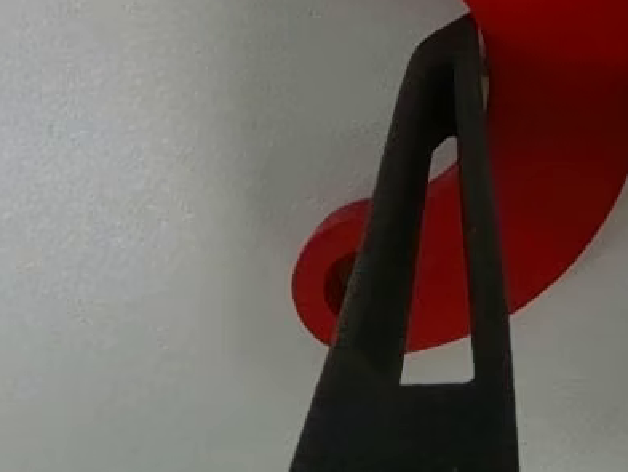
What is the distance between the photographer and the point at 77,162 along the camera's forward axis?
0.138 meters

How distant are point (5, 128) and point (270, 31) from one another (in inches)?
1.46

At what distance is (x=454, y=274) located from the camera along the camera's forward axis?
127 millimetres

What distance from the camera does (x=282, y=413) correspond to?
5.67 inches

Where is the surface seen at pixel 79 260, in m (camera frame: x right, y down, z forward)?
(-0.030, 0.003, 0.143)

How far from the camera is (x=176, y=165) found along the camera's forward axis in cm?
13.6

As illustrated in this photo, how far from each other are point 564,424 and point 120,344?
0.196 feet

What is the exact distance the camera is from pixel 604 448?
13.6cm

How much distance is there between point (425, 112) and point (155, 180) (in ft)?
0.146

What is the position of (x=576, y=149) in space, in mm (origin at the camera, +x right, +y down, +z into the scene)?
(29, -10, 112)

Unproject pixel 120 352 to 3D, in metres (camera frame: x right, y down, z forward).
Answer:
(-0.025, 0.015, 0.146)

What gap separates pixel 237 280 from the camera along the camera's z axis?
13.9 centimetres

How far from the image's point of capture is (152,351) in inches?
5.71

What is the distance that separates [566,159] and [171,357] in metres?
0.061

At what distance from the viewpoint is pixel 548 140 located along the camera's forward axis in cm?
11.3

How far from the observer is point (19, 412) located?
0.152m
